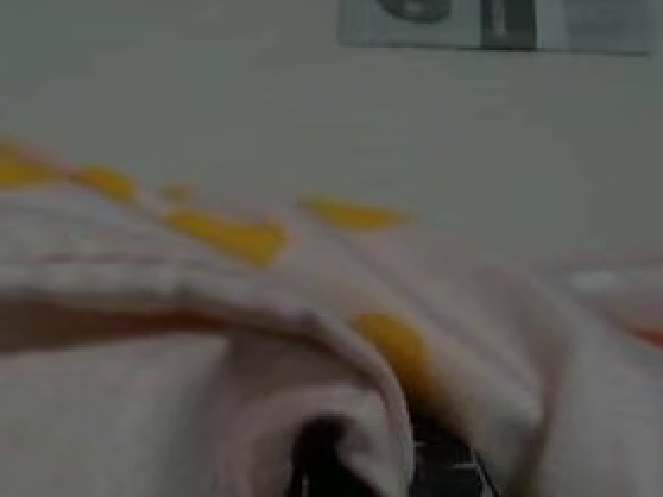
The spot at x=93, y=441 lies at roughly 81 millimeters from the camera.
Seen from the camera, the spot at x=205, y=262 lies at a depth of 93 millimeters.
The range from the camera to the spot at x=649, y=93 is 649 millimeters.
From the viewpoint of this photo, the spot at x=203, y=436 is 85 millimeters away.
The spot at x=203, y=436 and the spot at x=393, y=469 sit about 17 millimeters from each other.
